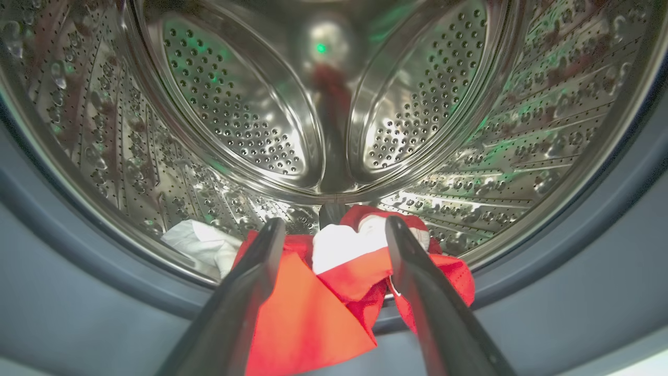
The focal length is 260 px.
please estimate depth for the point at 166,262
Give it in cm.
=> I'd say 18.5 centimeters.
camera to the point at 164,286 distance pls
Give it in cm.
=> Around 17.8 centimeters.
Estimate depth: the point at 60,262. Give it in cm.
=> The camera is 13.7 centimeters from the point at 60,262.
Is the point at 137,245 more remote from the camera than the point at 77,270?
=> yes
